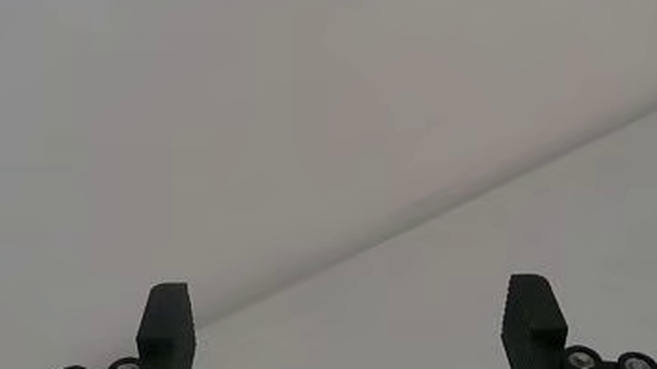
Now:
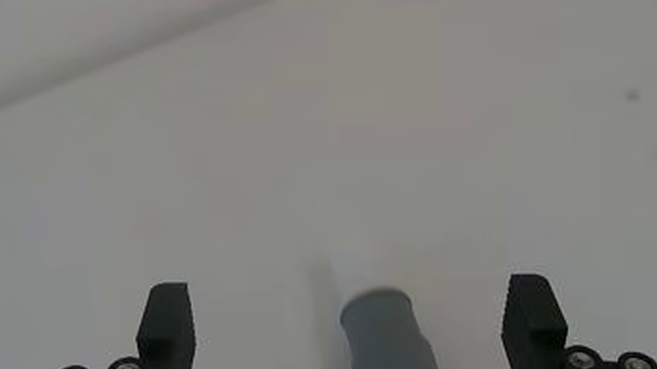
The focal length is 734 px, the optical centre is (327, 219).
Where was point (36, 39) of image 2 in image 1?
[133, 312]
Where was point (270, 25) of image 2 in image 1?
[345, 284]
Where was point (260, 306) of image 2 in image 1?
out of view
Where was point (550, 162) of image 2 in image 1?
out of view
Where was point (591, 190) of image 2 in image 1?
out of view
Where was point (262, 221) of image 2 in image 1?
out of view
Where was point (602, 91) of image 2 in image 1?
out of view
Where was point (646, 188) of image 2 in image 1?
out of view
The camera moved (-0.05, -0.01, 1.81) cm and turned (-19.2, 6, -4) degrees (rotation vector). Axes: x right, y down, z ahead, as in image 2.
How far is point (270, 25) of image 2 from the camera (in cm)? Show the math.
Same point in image 1: (345, 284)
Lens distortion: small
Without the rotation = (345, 284) rotated by (19.2, -6, 4) degrees = (271, 32)
Parallax in y = 32 - 25 = 7 px, too small to triangulate
Depth ≈ 39.4 cm
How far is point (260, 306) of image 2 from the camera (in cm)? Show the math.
Same point in image 1: out of view, so can't triangulate
Depth ≈ 27.6 cm
